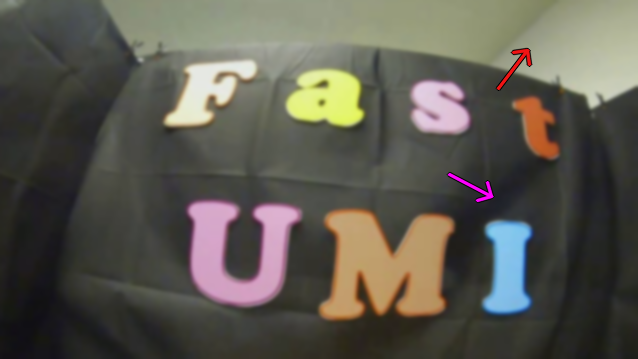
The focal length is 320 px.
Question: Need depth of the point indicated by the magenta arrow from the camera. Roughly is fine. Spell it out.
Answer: Seven hundred seventy-two millimetres

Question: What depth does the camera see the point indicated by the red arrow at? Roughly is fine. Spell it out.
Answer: One thousand four hundred seventy-three millimetres

